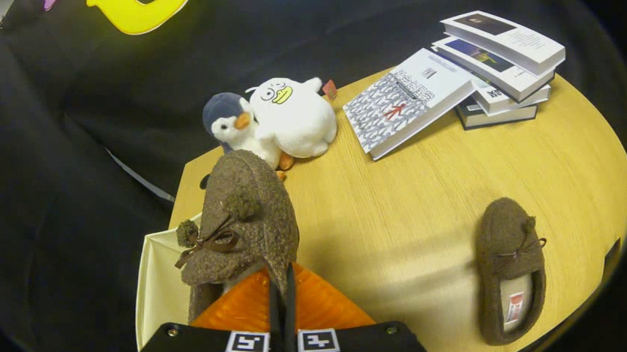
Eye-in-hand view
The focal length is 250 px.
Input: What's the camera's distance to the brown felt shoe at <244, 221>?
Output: Approximately 143 mm.
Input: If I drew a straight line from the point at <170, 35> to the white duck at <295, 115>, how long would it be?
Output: Approximately 415 mm.
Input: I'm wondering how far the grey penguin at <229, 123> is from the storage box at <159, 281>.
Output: Approximately 339 mm.
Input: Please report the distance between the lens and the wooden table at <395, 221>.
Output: Approximately 367 mm.
